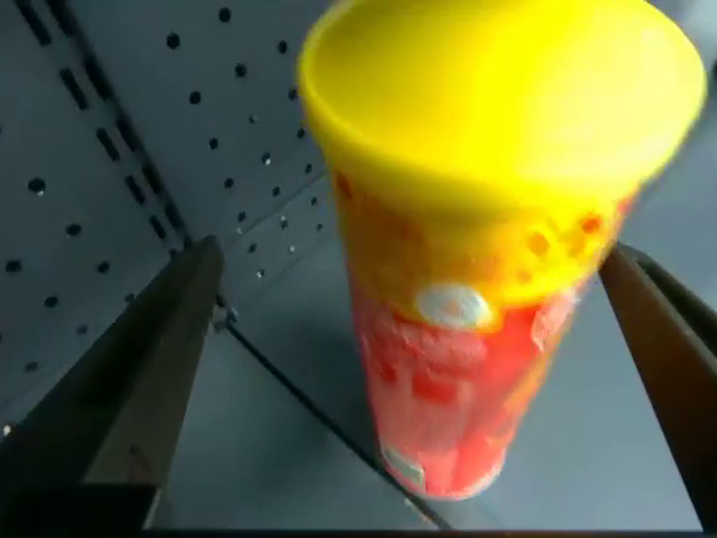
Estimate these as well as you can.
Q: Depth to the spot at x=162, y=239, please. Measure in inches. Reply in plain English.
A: From the viewpoint of this photo, the spot at x=162, y=239 is 10.5 inches away.
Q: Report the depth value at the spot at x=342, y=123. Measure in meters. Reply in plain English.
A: In this image, the depth of the spot at x=342, y=123 is roughly 0.087 meters.
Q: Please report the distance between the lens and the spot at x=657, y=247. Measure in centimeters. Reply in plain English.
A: The distance from the camera to the spot at x=657, y=247 is 31.9 centimeters.
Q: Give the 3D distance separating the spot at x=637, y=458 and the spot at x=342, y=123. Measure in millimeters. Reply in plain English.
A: The direct distance between the spot at x=637, y=458 and the spot at x=342, y=123 works out to 237 millimeters.
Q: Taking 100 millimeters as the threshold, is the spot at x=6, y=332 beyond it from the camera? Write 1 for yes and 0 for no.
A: 1
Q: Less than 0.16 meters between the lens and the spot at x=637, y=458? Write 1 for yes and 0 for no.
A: 0
